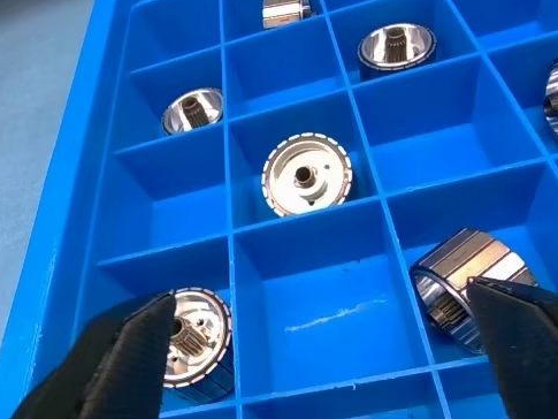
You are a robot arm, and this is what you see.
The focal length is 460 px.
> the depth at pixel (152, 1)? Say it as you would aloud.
Twenty-five centimetres
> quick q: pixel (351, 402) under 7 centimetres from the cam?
No
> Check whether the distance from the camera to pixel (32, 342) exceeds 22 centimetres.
No
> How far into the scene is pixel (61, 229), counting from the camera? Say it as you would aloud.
Fifteen centimetres
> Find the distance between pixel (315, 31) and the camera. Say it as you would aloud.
Twenty-two centimetres
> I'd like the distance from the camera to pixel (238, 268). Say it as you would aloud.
Sixteen centimetres
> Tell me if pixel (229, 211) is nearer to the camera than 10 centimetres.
No
